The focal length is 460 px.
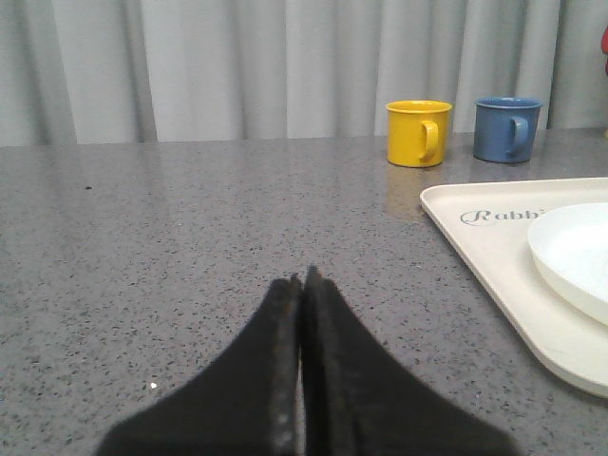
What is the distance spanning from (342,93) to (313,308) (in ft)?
2.108

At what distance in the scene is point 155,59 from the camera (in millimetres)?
666

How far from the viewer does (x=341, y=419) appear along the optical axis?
6.6 cm

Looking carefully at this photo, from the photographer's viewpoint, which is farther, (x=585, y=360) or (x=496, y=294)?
(x=496, y=294)

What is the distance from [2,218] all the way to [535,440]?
1.517 feet

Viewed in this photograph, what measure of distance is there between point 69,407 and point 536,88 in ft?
2.377

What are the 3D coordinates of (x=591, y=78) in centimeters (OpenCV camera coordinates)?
(42.9, -19.2, 70.2)

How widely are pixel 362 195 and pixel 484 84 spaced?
1.204 feet

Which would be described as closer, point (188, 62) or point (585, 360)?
point (585, 360)

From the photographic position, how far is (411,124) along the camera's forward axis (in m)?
0.530

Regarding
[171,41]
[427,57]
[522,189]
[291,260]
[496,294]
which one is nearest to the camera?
[496,294]

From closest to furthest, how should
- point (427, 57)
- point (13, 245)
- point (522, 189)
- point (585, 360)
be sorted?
point (585, 360) < point (13, 245) < point (522, 189) < point (427, 57)

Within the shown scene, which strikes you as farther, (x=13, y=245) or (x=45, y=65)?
(x=45, y=65)

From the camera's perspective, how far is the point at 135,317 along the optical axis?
0.281 metres

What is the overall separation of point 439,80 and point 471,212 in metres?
0.370

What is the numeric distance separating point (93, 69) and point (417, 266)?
56.1 cm

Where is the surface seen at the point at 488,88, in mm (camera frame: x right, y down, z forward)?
(280, -180, 714)

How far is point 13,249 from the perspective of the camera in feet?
1.234

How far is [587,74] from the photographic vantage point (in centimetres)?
70.2

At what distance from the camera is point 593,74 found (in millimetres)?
700

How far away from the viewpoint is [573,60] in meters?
0.699

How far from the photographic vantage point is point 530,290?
0.293 m

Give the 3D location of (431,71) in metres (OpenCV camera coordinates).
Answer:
(0.195, -0.207, 0.717)
